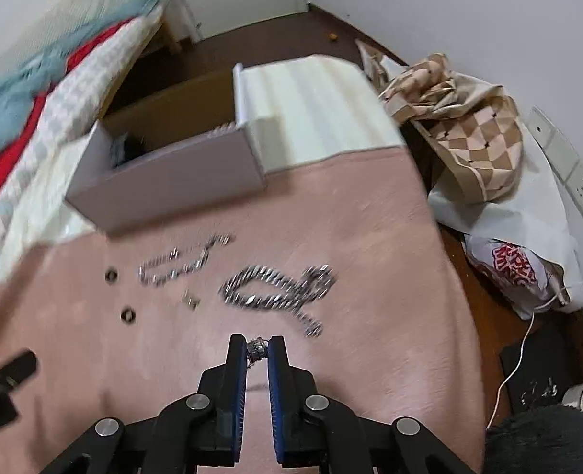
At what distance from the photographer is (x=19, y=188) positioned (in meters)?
0.381

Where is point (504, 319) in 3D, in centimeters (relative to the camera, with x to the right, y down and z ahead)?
(50.6, 17.2, 54.0)

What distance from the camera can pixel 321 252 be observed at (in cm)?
21.5

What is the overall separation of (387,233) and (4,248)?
54.0cm

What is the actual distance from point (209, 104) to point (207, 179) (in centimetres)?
11.7

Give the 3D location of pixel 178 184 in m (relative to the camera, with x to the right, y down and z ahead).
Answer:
(-0.093, -0.046, 0.233)

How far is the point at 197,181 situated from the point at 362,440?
22.3 centimetres

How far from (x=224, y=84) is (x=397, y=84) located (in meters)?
0.516

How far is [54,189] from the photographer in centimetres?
34.5

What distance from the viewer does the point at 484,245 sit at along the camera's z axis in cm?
54.1

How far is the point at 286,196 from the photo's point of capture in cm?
24.9

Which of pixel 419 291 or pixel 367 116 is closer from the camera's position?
pixel 419 291

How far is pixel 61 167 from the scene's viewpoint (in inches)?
15.05

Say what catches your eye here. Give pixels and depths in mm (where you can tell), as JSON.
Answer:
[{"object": "thin silver chain", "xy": [256, 350]}, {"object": "fine bracelet", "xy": [181, 262]}, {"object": "thick silver chain", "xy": [277, 287]}, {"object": "small charm", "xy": [191, 299], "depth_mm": 211}]

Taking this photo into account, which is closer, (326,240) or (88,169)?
(326,240)

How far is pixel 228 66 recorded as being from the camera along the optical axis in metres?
1.437

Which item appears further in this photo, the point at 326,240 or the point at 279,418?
the point at 326,240

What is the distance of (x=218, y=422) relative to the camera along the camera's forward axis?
66 mm
